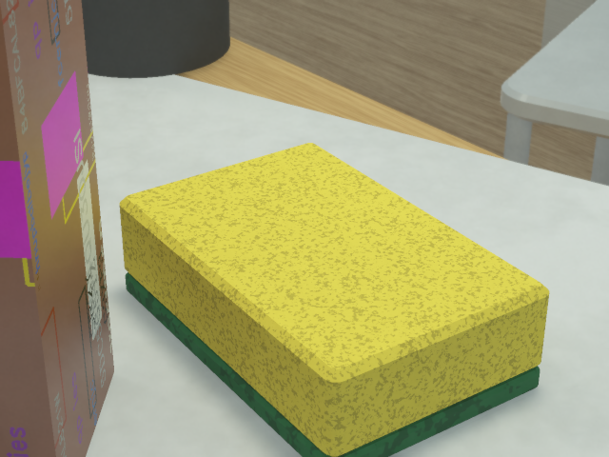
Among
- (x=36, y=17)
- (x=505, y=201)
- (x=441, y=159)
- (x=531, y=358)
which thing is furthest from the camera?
(x=441, y=159)

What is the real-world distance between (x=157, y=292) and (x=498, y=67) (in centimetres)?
237.2

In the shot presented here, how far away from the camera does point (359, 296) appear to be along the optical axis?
0.949 feet

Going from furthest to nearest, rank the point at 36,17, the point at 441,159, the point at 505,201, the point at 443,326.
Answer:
the point at 441,159 > the point at 505,201 > the point at 443,326 > the point at 36,17

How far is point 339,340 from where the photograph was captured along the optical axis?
27.3cm

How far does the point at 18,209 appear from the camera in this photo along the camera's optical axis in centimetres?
22.7

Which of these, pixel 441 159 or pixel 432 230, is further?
pixel 441 159

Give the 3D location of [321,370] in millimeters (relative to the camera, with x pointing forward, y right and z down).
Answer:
(265, 4, 31)

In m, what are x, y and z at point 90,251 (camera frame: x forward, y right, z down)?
(0.281, -0.050, 0.005)

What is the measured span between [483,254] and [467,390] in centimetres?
3.7

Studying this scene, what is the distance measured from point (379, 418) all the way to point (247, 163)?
0.104 metres

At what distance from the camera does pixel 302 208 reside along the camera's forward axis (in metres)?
0.328

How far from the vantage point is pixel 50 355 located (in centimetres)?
24.9

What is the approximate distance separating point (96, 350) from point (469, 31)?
8.564 feet

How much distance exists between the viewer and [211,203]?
331 mm

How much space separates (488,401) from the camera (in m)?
0.297

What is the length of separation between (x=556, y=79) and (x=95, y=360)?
1.128m

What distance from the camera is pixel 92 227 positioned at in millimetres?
283

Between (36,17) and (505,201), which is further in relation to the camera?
(505,201)

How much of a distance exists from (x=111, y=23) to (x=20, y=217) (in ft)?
0.864

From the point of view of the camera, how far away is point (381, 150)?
430 mm

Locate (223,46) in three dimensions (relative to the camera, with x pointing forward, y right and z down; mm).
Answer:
(509, -34, -76)
